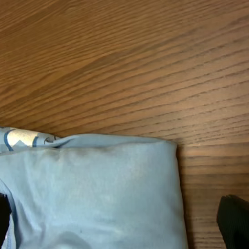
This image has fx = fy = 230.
Prompt: How far away along the pointing direction is the shirt @ (95, 187) from the gripper fingertips in mm? Leave out the unit.
Response: 114

Prompt: How far to the side of the end effector does the shirt @ (95, 187) lie in mm? Leave out the unit. Use signs: + is left.
Response: +19

